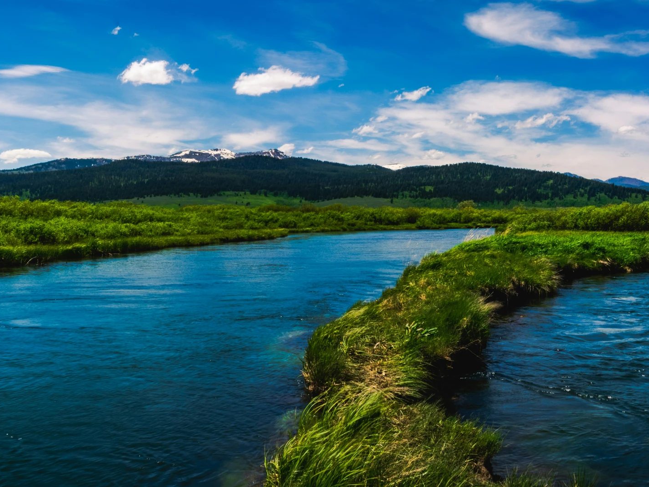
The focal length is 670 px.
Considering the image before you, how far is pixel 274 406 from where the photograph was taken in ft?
34.5

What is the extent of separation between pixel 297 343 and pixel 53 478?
817cm

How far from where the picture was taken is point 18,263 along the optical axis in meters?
39.3

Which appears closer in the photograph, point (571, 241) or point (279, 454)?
point (279, 454)

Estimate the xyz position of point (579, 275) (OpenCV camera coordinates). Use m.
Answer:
(11.69, 1.46, 29.80)

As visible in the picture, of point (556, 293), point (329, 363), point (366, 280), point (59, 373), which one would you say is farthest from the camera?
point (366, 280)

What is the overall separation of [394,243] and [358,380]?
186ft

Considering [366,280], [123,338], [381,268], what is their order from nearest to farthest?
[123,338] → [366,280] → [381,268]

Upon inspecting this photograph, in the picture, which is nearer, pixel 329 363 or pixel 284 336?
pixel 329 363

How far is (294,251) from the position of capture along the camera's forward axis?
53776 millimetres

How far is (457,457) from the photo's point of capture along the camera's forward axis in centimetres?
712

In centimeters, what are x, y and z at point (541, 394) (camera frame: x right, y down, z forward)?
(361, 250, 1087)

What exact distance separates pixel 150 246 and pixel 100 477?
4900cm

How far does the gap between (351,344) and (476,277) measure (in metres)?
10.8

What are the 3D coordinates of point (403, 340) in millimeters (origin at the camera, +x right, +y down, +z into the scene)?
(1389, 1668, 11439)

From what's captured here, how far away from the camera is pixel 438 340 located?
12193 millimetres

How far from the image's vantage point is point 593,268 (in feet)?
101

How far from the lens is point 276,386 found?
38.4 feet

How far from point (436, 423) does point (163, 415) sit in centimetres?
430

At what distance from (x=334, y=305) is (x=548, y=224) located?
146 feet

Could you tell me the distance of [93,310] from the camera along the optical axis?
2147cm

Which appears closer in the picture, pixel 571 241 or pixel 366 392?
pixel 366 392

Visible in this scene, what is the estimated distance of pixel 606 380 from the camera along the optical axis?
38.1 ft
